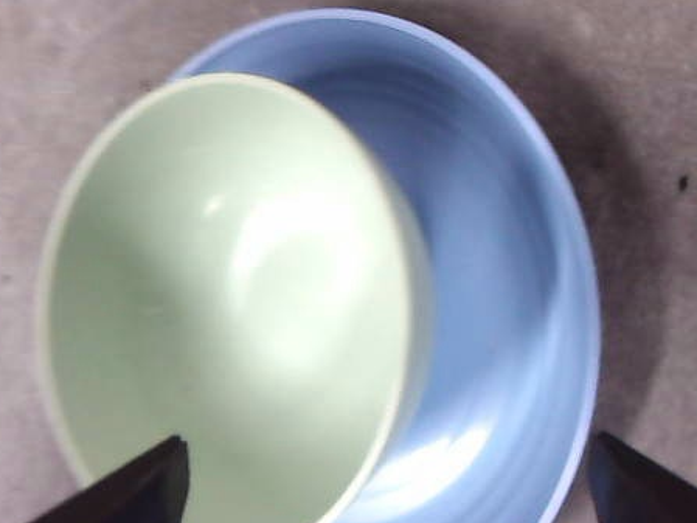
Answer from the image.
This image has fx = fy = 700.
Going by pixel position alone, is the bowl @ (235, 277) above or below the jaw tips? above
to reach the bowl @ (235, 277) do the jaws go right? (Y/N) N
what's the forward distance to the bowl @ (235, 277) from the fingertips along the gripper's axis 13.9 cm
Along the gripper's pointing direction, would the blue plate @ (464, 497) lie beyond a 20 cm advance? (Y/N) N
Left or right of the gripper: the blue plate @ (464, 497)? right
